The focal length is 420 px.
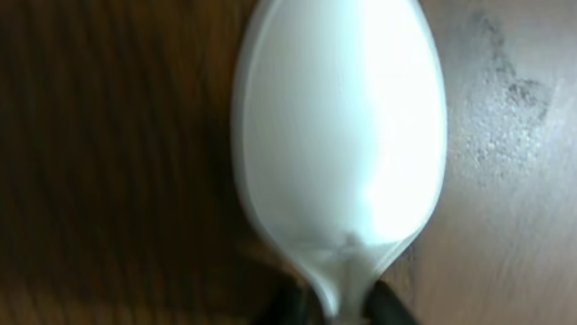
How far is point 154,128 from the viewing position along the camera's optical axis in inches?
3.09

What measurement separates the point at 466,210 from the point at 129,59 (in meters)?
0.071

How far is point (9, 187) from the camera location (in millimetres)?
85

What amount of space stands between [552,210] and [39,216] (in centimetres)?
10.6

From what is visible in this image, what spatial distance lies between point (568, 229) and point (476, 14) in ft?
0.175

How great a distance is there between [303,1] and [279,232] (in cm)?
4.3

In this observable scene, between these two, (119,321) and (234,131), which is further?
(119,321)

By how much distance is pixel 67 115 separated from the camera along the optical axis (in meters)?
0.078

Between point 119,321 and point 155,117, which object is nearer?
point 155,117

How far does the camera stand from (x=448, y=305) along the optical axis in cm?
9.6

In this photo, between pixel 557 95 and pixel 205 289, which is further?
pixel 205 289

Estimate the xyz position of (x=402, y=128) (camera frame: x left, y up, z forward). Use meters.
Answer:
(-0.021, 0.006, 0.074)

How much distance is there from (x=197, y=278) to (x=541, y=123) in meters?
0.078

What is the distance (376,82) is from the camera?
71 millimetres

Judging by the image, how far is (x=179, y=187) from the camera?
8.4cm

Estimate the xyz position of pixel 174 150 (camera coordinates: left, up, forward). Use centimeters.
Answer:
(2.1, 0.2, 8.0)

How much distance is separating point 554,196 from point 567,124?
16 mm

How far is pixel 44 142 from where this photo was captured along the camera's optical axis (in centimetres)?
8.1

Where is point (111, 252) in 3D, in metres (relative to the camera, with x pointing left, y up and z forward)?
(0.037, -0.019, 0.091)

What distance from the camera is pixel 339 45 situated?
69mm

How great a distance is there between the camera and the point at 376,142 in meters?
0.075
